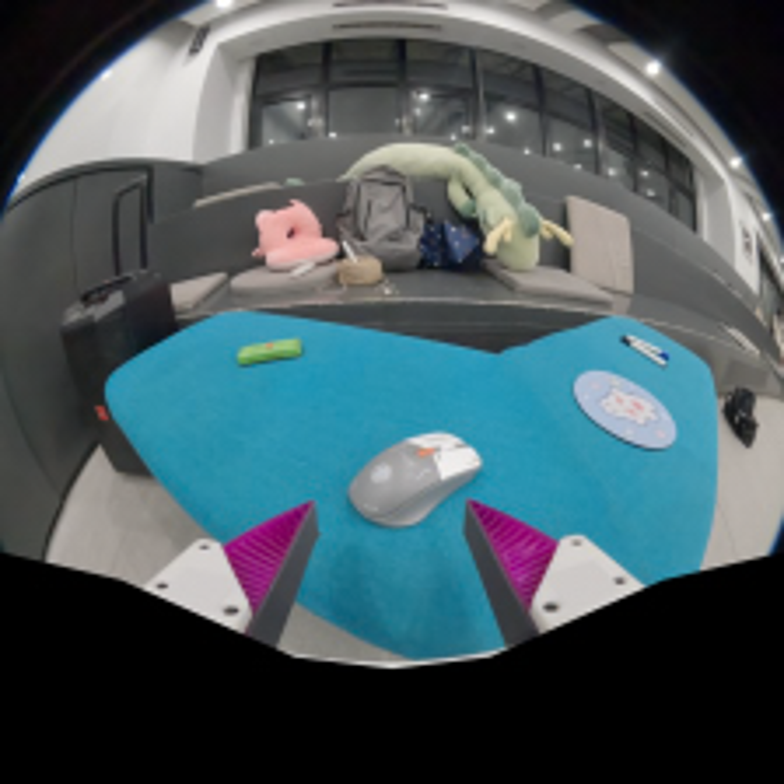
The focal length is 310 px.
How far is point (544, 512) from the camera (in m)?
0.24
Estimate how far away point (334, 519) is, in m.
0.24
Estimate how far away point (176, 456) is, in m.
0.29
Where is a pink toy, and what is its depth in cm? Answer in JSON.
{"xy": [288, 239], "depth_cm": 107.1}
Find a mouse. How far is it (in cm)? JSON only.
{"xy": [397, 488], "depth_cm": 23.4}
